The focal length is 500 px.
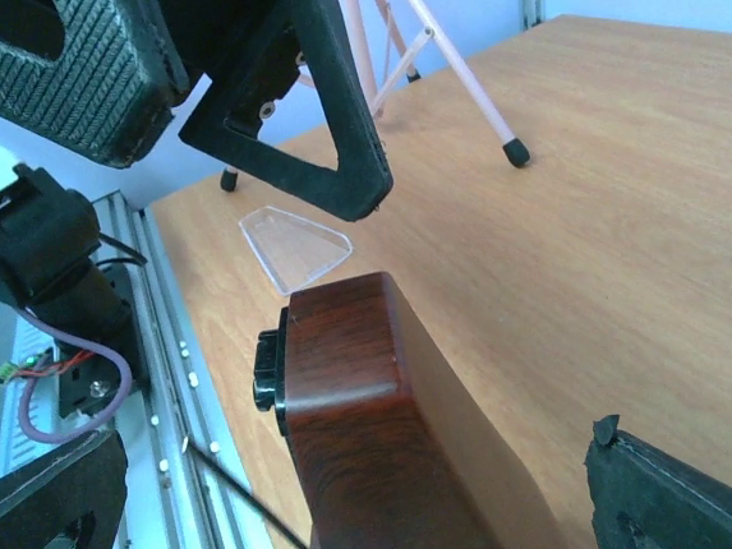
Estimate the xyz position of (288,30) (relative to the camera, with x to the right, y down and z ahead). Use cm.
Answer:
(-2.3, -7.2, 14.8)

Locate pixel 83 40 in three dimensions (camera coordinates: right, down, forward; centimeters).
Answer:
(-4.0, -3.3, 6.9)

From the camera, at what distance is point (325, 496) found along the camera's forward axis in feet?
0.333

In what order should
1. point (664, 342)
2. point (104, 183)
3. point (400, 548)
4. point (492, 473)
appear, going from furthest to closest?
point (104, 183) → point (664, 342) → point (492, 473) → point (400, 548)

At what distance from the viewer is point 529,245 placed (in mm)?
410

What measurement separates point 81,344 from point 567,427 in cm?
37.2

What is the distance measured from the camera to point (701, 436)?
26.4 cm

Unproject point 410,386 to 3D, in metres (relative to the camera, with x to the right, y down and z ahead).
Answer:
(0.008, 0.021, 0.094)

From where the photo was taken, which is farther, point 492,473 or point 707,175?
point 707,175

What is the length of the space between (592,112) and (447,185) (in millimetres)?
189

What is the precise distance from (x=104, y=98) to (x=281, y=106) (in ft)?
2.300

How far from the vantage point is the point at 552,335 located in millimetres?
337

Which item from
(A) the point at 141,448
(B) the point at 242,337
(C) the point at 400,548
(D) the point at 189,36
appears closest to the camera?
(C) the point at 400,548

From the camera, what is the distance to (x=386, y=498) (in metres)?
0.101

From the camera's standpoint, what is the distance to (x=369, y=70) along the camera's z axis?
57.8 centimetres

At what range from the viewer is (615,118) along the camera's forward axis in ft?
1.733

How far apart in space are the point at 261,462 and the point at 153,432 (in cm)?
9.9

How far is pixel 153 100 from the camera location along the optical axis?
0.068 meters

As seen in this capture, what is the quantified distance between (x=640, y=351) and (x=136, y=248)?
0.512m

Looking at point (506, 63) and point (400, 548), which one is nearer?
point (400, 548)

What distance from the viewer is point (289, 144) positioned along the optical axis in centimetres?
68.3

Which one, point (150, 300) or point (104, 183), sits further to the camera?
point (104, 183)

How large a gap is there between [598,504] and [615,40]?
29.45 inches
